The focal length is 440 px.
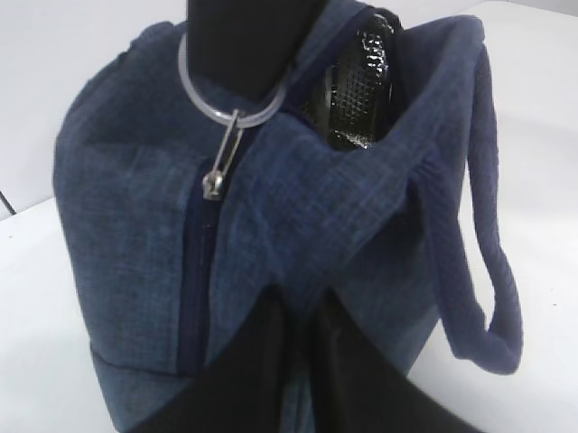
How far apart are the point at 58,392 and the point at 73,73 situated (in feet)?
0.900

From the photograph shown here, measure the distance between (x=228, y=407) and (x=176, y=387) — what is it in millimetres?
74

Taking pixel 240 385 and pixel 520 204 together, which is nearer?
pixel 240 385

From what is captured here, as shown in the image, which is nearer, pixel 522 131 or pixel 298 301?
pixel 298 301

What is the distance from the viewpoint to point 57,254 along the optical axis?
0.394 m

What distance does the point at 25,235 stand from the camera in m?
0.417

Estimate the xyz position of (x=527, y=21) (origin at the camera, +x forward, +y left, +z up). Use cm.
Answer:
(66.0, -35.1, 26.6)

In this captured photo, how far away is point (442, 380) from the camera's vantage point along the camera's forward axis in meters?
0.277

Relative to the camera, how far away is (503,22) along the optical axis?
2.183 feet

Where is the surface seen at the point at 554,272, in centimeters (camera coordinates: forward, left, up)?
(32.7, -19.3, -5.2)

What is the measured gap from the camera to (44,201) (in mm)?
454

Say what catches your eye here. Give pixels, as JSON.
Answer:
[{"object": "loop handle", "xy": [479, 270]}]

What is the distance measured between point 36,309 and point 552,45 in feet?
2.188

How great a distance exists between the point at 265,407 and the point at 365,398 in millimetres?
16

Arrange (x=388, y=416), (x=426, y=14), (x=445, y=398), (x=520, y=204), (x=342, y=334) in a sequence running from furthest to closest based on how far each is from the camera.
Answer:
(x=426, y=14), (x=520, y=204), (x=445, y=398), (x=342, y=334), (x=388, y=416)

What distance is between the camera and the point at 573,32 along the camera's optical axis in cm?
61.9

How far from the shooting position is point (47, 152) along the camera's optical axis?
43.8cm

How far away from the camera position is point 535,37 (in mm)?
617
